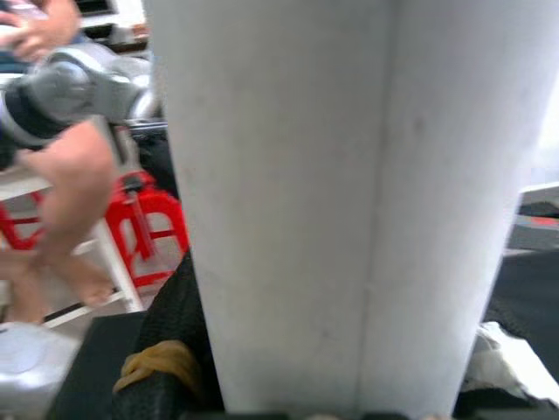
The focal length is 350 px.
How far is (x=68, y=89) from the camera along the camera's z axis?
0.963 feet

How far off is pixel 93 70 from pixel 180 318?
0.980 feet

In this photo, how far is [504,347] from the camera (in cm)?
6.1

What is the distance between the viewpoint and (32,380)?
31.0 cm

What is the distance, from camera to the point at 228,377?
0.212ft

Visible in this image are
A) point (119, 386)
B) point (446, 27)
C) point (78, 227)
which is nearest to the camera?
point (446, 27)

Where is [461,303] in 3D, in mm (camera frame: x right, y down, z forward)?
(29, 15, 56)

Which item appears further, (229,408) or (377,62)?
(229,408)

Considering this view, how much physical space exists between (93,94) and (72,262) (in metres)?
0.739

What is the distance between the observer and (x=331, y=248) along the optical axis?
49 mm

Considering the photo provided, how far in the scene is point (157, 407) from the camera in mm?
61

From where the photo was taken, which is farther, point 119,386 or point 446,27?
point 119,386

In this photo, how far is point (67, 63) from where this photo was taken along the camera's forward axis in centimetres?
29.5

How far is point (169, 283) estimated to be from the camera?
79 millimetres

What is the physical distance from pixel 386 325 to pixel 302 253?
0.058ft

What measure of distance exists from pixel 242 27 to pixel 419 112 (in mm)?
25

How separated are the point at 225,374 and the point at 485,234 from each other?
0.165ft

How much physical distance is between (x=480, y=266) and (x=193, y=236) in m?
0.047

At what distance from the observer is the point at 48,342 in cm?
33.9

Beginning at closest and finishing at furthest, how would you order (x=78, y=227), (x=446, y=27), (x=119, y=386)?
(x=446, y=27) → (x=119, y=386) → (x=78, y=227)

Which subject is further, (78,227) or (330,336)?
(78,227)

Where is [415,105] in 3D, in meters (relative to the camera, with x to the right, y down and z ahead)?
(0.017, -0.013, 0.044)

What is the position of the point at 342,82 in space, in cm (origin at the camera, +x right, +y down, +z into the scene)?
(0.8, -1.6, 4.4)
